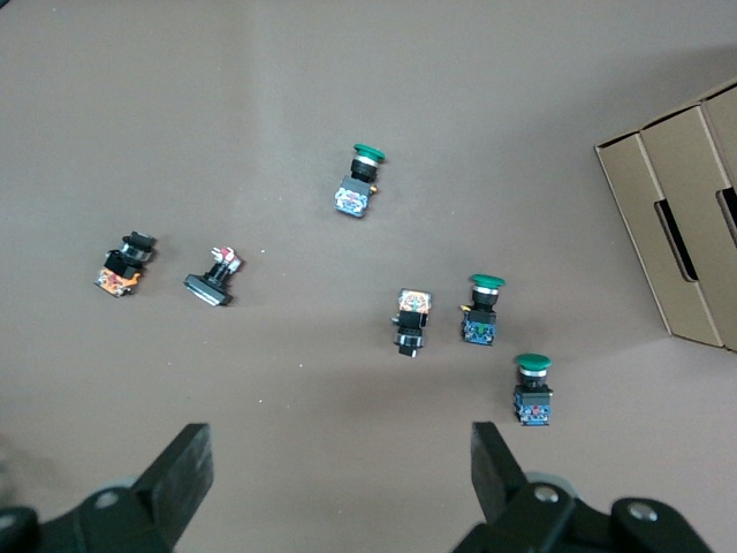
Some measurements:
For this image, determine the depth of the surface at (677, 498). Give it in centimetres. Approximately 53.3 centimetres.
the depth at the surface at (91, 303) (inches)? Approximately 21.4 inches.
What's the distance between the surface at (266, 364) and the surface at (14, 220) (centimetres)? Approximately 35.6 centimetres.
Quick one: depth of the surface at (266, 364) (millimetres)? Approximately 541 millimetres.
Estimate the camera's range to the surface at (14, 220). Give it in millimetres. Approximately 541 millimetres.
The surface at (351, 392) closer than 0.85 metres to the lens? Yes.
